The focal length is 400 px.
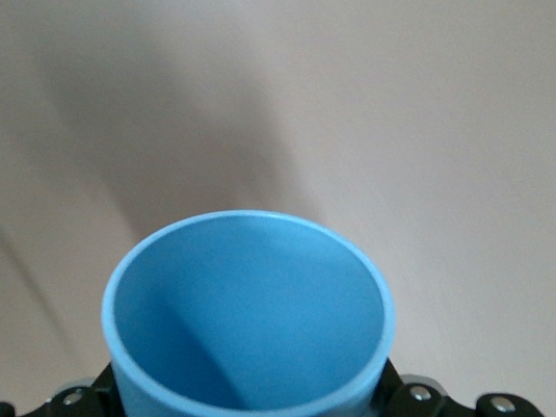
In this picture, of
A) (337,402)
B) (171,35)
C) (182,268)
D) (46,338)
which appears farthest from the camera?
(46,338)

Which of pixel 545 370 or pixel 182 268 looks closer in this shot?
pixel 182 268

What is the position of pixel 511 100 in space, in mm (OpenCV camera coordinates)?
(147, -68, 249)

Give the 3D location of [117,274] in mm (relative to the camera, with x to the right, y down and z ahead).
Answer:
(-47, 19, 117)

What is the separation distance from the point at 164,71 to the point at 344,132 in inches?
4.62

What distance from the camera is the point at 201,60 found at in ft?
0.803

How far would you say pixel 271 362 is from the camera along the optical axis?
0.164 metres

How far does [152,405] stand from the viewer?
0.092m

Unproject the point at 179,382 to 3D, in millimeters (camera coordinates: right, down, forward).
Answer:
(-38, 66, 154)

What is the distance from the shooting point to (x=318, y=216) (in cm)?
25.7

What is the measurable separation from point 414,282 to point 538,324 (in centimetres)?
9.1

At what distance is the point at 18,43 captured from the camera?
0.794ft

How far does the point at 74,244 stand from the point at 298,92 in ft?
0.567

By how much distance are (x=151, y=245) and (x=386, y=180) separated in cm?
16.9

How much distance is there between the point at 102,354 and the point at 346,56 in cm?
24.9

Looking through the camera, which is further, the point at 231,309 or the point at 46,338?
the point at 46,338

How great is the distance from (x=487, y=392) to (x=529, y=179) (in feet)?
0.480

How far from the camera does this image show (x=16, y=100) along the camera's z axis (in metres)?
0.246

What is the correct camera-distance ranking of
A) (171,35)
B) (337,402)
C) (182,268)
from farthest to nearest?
1. (171,35)
2. (182,268)
3. (337,402)

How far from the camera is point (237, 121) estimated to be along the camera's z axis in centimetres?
24.9

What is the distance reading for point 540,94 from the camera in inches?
9.79

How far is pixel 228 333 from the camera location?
16.0cm

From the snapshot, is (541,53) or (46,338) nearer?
(541,53)
